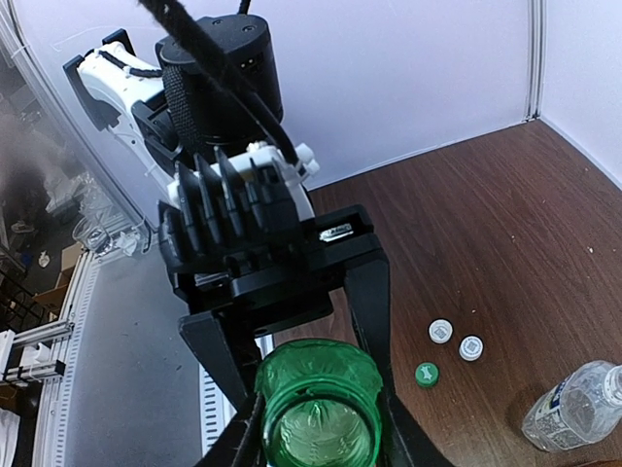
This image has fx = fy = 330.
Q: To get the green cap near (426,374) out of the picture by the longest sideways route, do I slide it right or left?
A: left
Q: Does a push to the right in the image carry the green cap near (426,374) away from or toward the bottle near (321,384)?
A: away from
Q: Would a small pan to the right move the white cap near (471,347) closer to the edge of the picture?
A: no
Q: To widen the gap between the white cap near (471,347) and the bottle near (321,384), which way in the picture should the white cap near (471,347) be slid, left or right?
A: right
